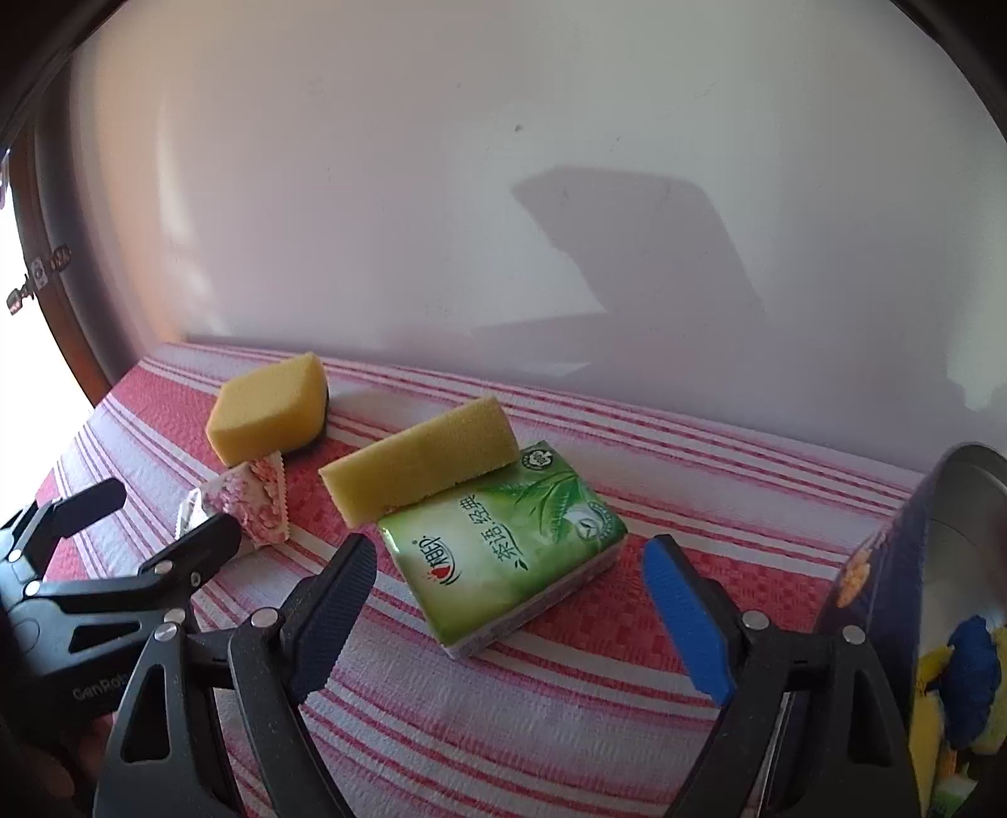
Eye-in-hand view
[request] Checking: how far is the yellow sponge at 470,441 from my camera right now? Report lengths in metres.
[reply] 0.132 m
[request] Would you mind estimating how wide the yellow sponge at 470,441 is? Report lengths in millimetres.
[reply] 24 mm
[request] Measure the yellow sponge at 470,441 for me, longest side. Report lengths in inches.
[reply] 2.6 in
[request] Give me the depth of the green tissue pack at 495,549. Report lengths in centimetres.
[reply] 12.0 cm
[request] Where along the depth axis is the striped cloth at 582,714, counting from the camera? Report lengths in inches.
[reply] 4.0 in
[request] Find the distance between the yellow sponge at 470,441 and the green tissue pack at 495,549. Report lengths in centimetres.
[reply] 3.7 cm
